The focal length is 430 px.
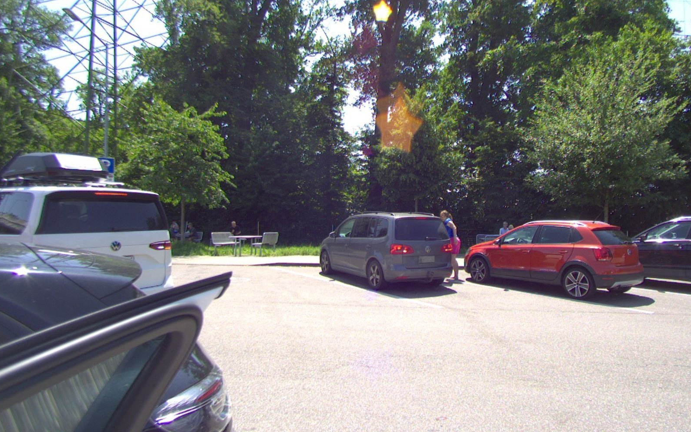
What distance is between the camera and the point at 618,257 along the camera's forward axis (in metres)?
7.55

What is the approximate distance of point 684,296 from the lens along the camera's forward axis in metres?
7.78

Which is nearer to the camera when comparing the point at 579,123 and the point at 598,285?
the point at 598,285

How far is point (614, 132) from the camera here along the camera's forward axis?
15.0 metres

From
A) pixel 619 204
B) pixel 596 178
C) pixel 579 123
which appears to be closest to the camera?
pixel 596 178

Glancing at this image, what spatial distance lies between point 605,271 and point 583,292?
571 millimetres

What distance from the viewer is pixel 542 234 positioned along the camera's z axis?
8.69 meters

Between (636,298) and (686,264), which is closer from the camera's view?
(636,298)

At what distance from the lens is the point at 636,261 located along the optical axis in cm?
777

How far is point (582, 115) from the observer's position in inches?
665

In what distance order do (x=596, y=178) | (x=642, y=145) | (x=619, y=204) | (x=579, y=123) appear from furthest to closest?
(x=619, y=204) > (x=579, y=123) > (x=596, y=178) > (x=642, y=145)

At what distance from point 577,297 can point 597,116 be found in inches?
509

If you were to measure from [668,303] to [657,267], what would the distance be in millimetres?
2285

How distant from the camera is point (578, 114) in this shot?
56.4 feet

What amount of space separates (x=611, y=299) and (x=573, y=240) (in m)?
1.22

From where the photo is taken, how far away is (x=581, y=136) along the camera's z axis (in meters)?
16.0

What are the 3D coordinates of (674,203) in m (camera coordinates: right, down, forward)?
(16.59, -0.58, 18.97)

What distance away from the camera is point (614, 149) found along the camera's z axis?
15.3 meters

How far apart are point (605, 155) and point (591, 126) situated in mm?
1435

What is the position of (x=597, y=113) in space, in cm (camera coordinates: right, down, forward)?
(1148, -413, 1716)

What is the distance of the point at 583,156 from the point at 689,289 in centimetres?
1040

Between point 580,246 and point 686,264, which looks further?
point 686,264

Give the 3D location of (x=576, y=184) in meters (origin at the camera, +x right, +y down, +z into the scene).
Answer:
(10.36, -1.25, 16.87)
